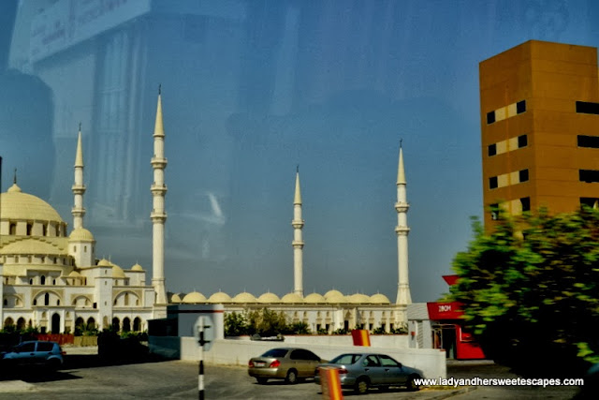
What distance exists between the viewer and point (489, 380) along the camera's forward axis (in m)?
25.5

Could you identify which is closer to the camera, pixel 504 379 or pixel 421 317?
pixel 504 379

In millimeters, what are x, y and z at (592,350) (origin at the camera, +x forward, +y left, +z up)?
(13055, -4640, -2383)

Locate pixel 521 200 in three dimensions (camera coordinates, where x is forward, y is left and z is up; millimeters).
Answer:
(47656, -12833, 0)

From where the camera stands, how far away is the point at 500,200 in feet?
49.1

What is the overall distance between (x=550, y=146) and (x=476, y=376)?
22.7 m

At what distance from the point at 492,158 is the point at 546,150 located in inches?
174

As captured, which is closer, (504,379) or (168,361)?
(504,379)

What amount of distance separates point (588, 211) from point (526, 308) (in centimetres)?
202

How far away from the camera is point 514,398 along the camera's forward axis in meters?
20.8

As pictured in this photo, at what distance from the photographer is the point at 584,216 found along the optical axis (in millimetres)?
13680

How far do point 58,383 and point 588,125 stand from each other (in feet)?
111

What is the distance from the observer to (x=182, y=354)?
143 ft

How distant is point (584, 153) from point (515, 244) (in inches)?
1431

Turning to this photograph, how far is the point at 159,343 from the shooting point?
47.9 m

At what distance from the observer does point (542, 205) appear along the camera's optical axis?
15180mm

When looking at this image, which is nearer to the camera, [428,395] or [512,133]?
[428,395]

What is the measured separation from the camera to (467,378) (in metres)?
27.3

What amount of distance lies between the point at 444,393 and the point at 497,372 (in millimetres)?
6889

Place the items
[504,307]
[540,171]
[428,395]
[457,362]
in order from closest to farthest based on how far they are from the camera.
[504,307] → [428,395] → [457,362] → [540,171]

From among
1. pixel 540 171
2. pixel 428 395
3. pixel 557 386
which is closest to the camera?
pixel 557 386

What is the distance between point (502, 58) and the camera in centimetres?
4975

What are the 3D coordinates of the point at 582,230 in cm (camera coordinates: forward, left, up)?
(1336, -458, -50)
